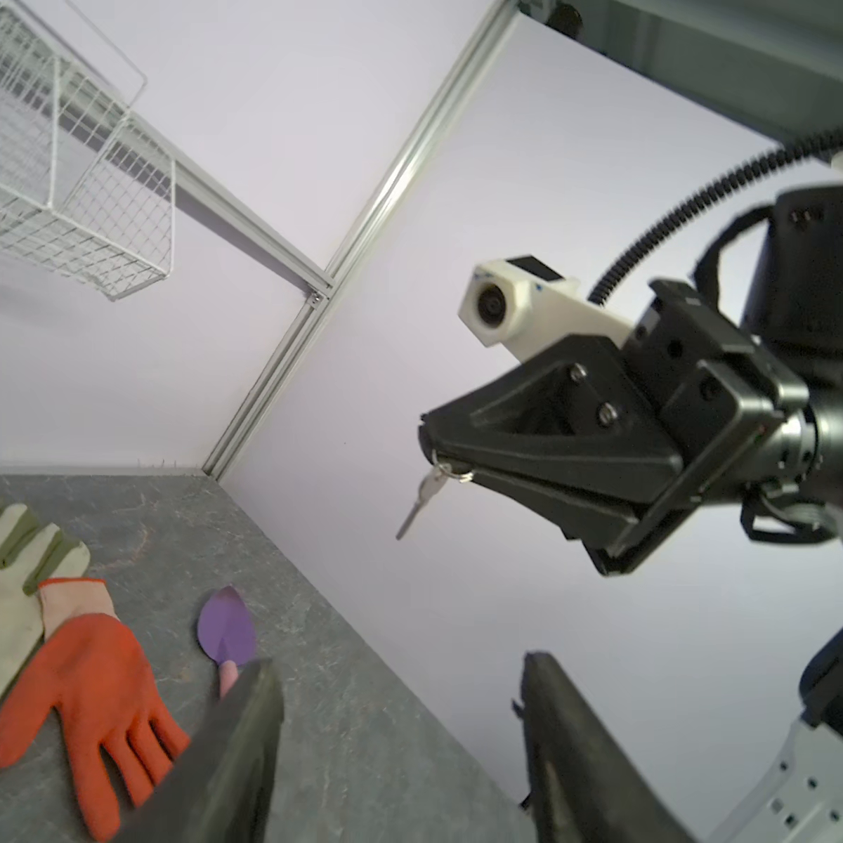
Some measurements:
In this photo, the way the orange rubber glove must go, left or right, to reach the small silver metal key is right.
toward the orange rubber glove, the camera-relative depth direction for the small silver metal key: farther
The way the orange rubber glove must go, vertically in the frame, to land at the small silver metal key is up.
